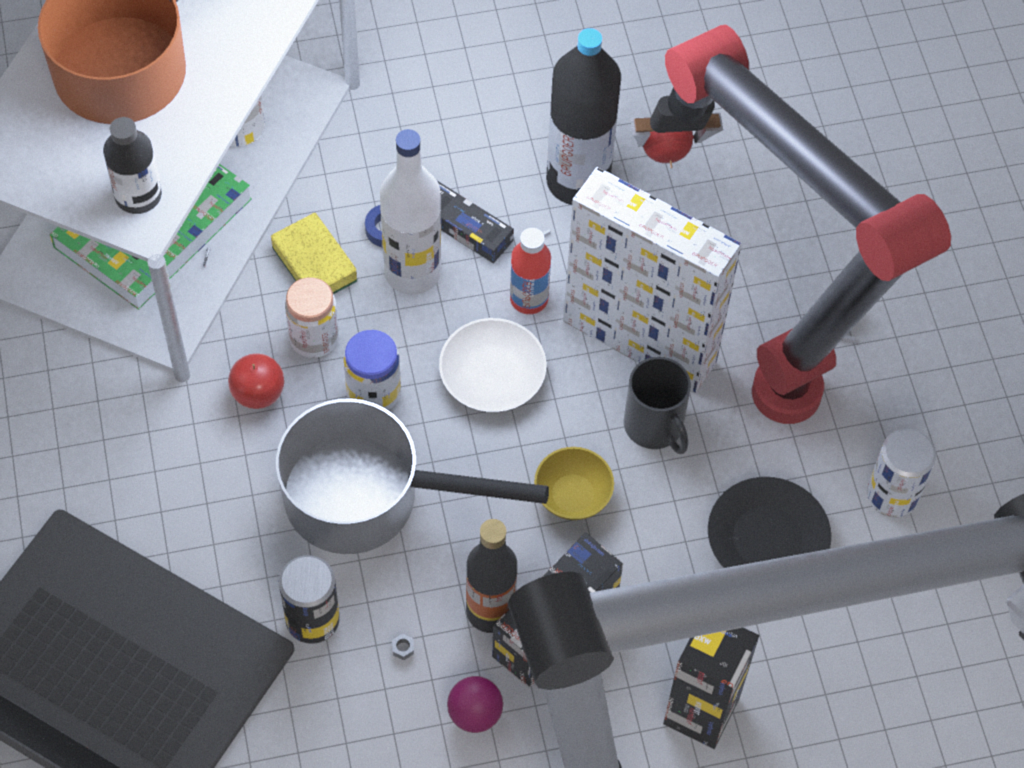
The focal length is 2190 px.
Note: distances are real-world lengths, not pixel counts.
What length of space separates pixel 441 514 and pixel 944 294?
29.18 inches

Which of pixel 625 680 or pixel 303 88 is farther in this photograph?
pixel 303 88

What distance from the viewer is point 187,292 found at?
2880 millimetres

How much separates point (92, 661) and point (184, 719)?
136mm

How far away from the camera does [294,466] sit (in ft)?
9.076

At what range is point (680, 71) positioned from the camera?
2569mm

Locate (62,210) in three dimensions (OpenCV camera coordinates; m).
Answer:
(-0.537, -0.207, 2.618)

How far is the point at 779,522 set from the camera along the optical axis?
2.743 metres

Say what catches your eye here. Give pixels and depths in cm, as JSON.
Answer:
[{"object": "box", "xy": [709, 683], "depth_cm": 244.5}, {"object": "bottle", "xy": [530, 273], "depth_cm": 279.6}]

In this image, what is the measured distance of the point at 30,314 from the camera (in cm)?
287.0

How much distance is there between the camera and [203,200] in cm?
291.0

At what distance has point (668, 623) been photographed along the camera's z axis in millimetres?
1944

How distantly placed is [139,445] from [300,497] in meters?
0.220

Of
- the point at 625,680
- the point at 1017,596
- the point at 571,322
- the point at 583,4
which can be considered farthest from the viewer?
the point at 583,4

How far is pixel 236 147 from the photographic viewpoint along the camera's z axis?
9.818 ft

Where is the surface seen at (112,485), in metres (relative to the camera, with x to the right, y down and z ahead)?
(-0.502, 0.128, 2.753)

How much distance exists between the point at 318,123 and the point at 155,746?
2.991ft

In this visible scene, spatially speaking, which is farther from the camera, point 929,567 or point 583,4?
point 583,4
